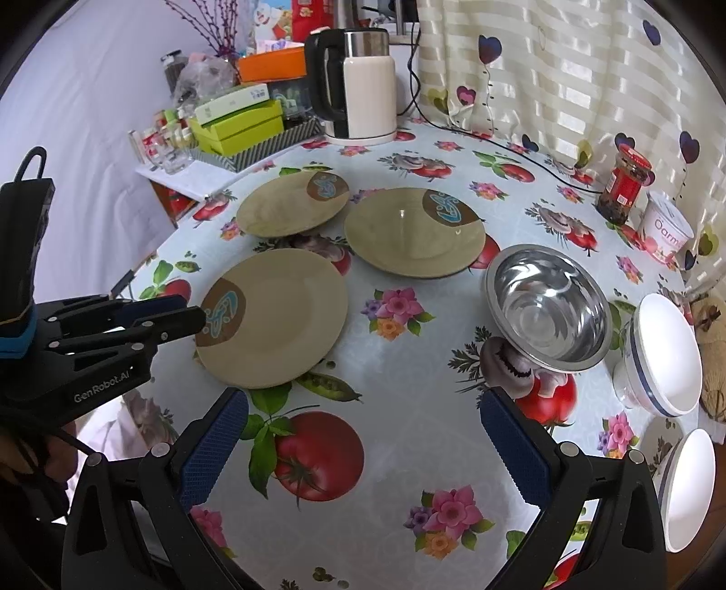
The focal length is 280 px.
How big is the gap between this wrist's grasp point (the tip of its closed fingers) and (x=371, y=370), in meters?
0.083

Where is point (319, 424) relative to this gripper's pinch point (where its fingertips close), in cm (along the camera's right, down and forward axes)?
(-3.2, 4.7, 6.0)

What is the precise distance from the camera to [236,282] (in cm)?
26.4

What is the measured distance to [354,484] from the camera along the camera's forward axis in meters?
0.162

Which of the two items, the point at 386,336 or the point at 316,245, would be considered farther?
the point at 316,245

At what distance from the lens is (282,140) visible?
471 millimetres

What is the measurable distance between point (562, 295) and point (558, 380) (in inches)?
3.25

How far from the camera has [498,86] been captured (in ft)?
1.172

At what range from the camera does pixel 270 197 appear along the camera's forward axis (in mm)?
347

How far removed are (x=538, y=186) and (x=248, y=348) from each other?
475 mm

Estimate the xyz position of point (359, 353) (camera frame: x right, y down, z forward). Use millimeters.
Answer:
(-2, 36, 219)

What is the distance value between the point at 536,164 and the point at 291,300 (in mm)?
514

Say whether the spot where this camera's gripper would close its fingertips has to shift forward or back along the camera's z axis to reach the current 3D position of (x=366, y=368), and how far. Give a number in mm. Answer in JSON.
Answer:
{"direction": "forward", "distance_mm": 83}

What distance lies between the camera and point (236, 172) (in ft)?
1.451

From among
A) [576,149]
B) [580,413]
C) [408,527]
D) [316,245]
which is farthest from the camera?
[576,149]

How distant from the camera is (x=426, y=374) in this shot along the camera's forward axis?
205mm

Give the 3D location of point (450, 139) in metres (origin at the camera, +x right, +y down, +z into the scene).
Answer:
(0.178, -0.342, 0.470)

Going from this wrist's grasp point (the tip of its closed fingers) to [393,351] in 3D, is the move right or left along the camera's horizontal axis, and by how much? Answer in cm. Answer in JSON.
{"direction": "right", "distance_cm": 2.4}

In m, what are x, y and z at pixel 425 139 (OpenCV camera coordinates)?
(0.126, -0.336, 0.471)

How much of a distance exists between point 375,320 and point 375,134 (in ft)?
1.266

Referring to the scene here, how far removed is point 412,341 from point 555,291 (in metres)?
0.150

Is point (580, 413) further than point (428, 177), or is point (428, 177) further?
point (428, 177)

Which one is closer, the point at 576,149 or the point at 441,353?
the point at 441,353

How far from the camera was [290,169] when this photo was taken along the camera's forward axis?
41.8 centimetres

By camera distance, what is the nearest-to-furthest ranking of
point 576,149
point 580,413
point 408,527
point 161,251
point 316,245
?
point 408,527 → point 580,413 → point 316,245 → point 161,251 → point 576,149

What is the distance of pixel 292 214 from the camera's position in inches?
12.76

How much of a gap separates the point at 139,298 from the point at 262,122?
0.405 meters
